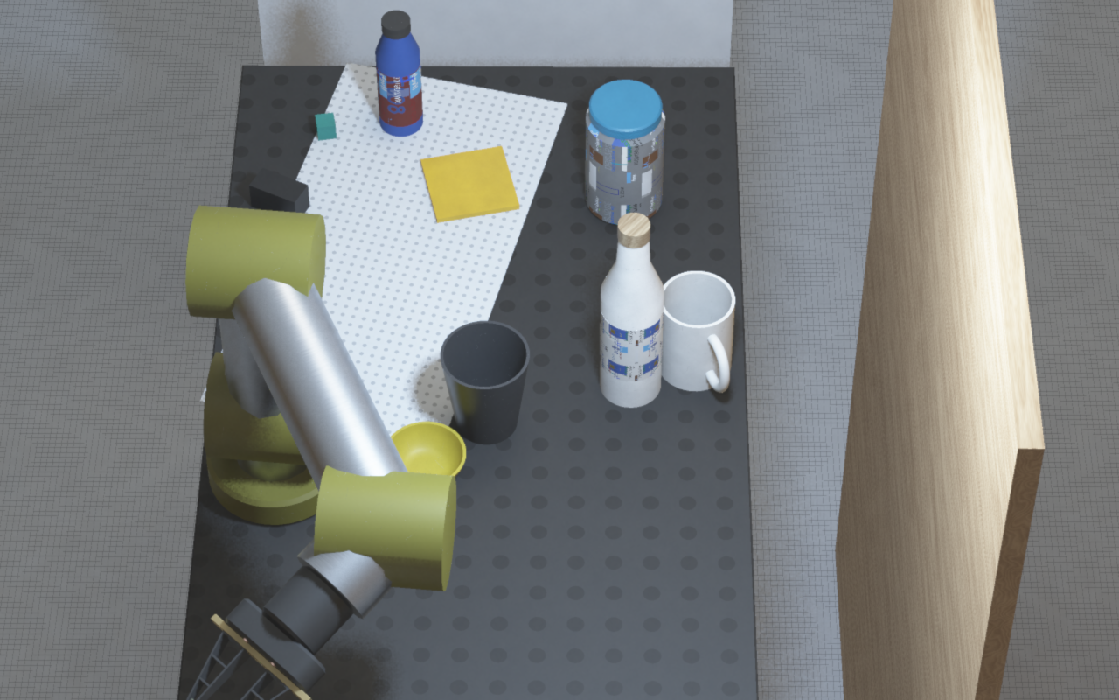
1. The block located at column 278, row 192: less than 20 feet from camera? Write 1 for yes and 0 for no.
1
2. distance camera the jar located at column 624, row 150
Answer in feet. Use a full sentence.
From the viewpoint of this photo, the jar located at column 624, row 150 is 10 feet away.
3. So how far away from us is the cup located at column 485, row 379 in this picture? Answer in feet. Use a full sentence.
The depth of the cup located at column 485, row 379 is 10 feet.
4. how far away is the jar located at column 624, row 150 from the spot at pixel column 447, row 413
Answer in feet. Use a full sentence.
The 3D distance between the spot at pixel column 447, row 413 and the jar located at column 624, row 150 comes to 1 foot.
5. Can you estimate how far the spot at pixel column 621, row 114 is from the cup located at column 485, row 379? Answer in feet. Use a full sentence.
The cup located at column 485, row 379 and the spot at pixel column 621, row 114 sit about 1 foot from each other.
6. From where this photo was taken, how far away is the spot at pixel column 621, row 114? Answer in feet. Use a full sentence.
Seen from the camera, the spot at pixel column 621, row 114 lies at a depth of 10 feet.
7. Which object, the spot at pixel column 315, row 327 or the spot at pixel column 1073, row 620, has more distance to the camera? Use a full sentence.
Looking at the spot at pixel column 315, row 327 and the spot at pixel column 1073, row 620, the one further back is the spot at pixel column 1073, row 620.
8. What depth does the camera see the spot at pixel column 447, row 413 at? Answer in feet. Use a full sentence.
The depth of the spot at pixel column 447, row 413 is 10 feet.
